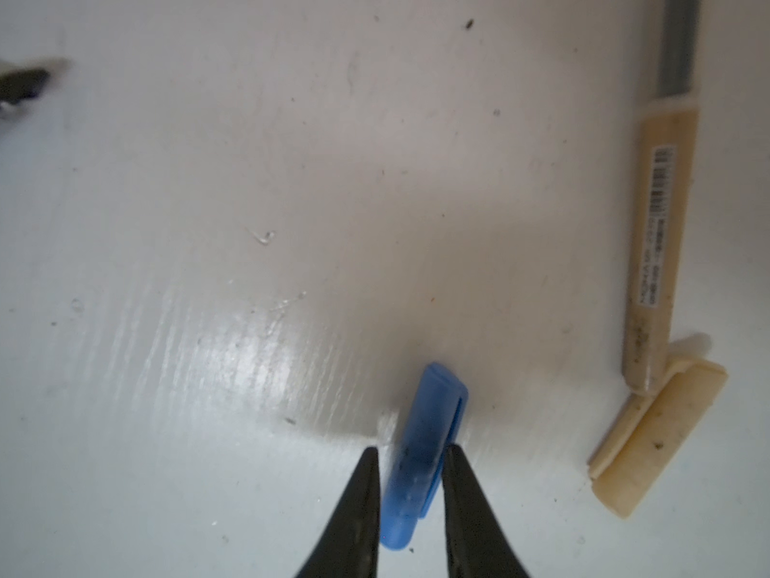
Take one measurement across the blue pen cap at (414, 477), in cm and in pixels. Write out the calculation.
Actual span ≈ 6.0 cm
Endpoints: (391, 548), (450, 371)
Span in pixels = √((450 - 391)² + (548 - 371)²) = 187 px
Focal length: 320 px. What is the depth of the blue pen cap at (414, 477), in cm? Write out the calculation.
Distance = focal length · actual span / span in pixels = 320 · 6.0 / 187 = 10.3 cm
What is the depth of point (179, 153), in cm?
7.9
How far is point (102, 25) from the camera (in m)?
0.072
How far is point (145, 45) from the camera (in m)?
0.074
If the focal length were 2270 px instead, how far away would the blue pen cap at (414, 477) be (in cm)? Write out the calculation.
Distance = focal length · actual span / span in pixels = 2270 · 6.0 / 187 = 72.8 cm
